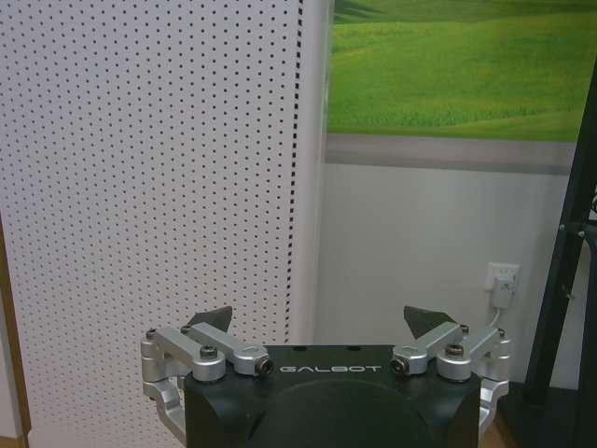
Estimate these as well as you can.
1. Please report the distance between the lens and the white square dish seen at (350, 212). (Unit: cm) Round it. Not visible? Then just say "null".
null
